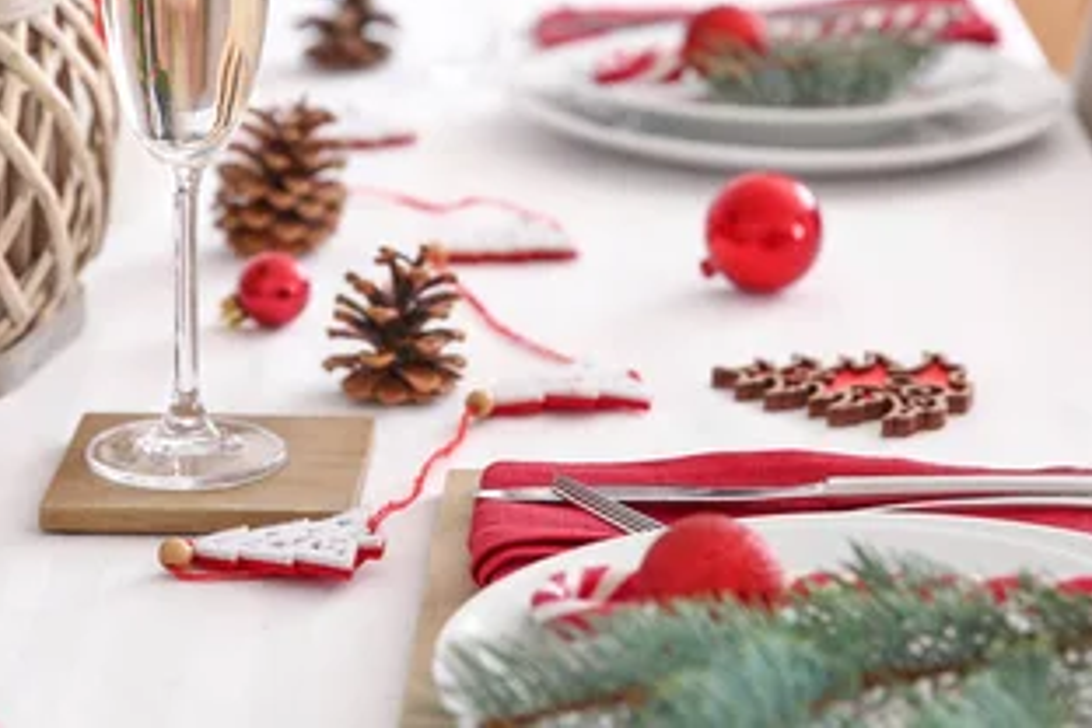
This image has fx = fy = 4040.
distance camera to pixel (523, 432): 1.3 metres.
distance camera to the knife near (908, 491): 1.2 metres.
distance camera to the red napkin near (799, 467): 1.2 metres.
